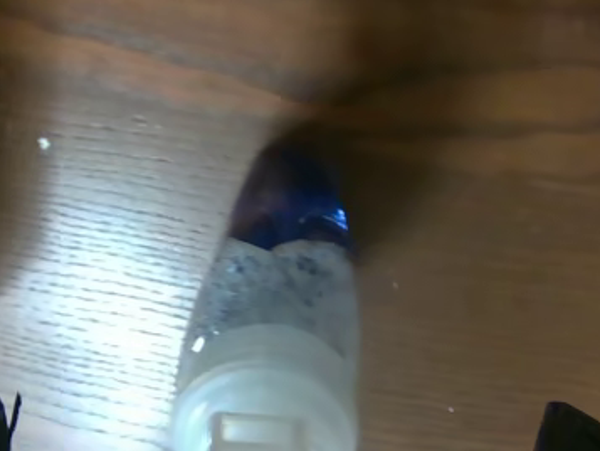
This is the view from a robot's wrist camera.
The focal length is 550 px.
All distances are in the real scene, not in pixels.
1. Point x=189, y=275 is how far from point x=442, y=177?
11.6 cm
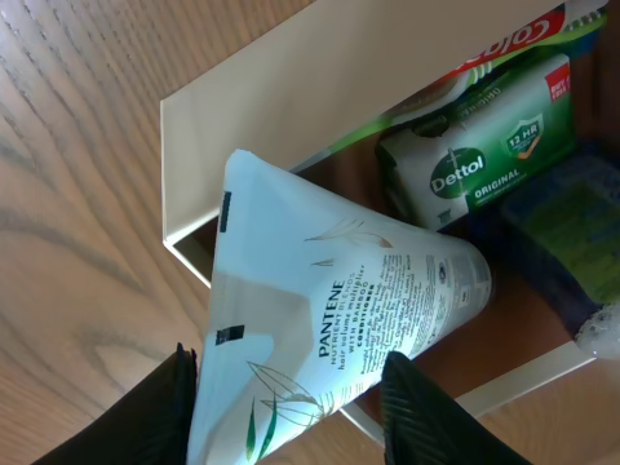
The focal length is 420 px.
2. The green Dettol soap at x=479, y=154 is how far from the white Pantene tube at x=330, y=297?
12.3 cm
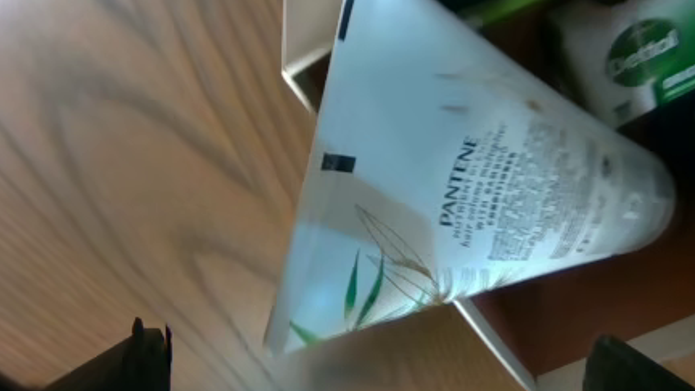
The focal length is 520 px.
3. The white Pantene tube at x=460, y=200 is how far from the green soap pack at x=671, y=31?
12.4 cm
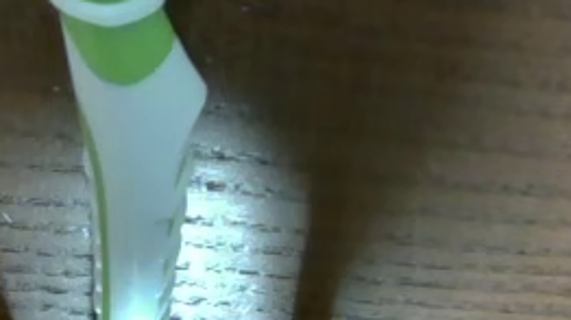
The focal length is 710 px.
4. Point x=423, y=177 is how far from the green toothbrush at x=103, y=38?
4.1 cm
